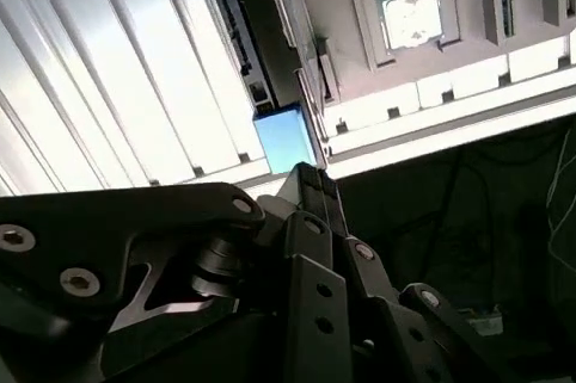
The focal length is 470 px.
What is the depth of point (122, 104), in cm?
35.3
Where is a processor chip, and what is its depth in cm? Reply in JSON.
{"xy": [410, 10], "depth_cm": 29.1}
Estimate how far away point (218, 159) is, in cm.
37.5
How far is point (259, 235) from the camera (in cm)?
11.8
